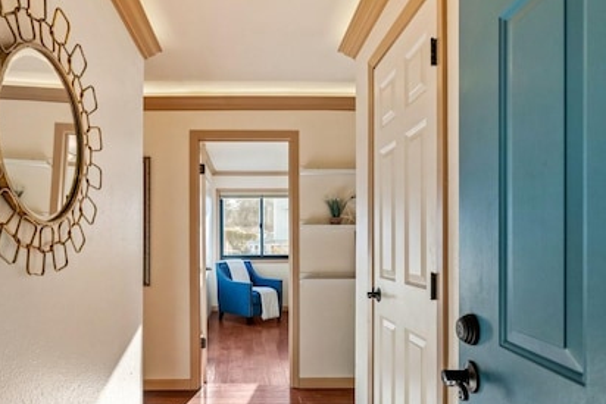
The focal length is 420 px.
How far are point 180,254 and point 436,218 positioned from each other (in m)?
2.35

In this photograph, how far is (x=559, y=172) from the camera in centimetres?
68

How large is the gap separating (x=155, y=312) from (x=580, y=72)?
3200 millimetres

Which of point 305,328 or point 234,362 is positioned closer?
point 305,328

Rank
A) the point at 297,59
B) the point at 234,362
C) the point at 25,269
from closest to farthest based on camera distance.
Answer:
the point at 25,269 → the point at 297,59 → the point at 234,362

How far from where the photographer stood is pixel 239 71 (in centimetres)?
308

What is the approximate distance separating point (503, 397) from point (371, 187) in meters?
1.52

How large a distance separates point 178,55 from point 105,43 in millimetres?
998

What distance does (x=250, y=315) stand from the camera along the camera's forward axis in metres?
5.83

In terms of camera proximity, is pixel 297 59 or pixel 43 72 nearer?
pixel 43 72

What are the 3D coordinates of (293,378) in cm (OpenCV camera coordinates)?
(-9, 145, 328)

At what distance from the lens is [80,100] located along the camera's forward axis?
1.46 metres

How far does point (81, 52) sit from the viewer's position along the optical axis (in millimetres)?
1535

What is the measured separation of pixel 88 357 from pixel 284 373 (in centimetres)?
248

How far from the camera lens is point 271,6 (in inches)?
90.0

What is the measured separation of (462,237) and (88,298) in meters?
1.33

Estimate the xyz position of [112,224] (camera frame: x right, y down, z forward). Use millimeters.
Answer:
(-869, 102, 1793)

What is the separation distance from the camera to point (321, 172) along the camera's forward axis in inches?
138

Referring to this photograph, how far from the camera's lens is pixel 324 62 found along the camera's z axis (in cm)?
300

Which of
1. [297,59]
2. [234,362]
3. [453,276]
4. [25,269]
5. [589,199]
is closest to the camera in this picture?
[589,199]

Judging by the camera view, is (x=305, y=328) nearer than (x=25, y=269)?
No

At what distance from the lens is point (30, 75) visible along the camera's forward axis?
1.13 meters

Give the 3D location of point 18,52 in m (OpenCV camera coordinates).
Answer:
(-0.75, -0.39, 1.04)
